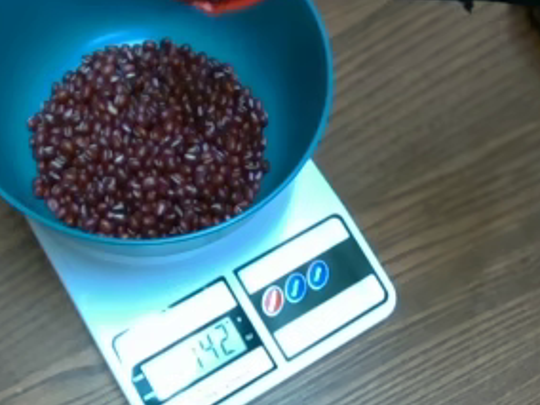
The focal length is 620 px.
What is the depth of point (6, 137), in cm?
30.0
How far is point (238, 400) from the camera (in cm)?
31.5
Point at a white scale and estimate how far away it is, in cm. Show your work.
Position in the image: (212, 318)
Opposite edges: (96, 340), (341, 202)
Size in pixels = √((341 − 96)² + (340 − 202)²) = 281 px
Real size ≈ 15.2 cm
Depth = focal length × real size ÷ size in pixels = 620 × 15.2 ÷ 281 = 33.5 cm
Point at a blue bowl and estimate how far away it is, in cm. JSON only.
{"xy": [63, 0], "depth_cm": 31.3}
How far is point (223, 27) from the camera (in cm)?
32.9
